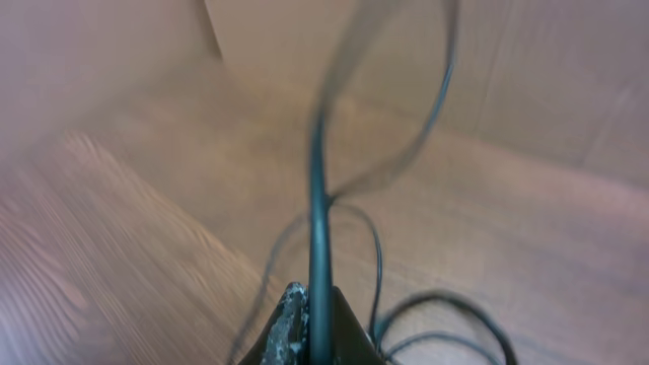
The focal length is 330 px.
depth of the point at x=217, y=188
53.4 centimetres.
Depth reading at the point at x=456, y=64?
Roughly 48.9 centimetres.
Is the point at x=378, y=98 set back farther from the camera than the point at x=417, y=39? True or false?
True.
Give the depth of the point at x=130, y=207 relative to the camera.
53.0 centimetres.
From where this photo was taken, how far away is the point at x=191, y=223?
It's roughly 48.7 centimetres from the lens.
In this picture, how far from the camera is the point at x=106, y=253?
Approximately 46.9 centimetres.
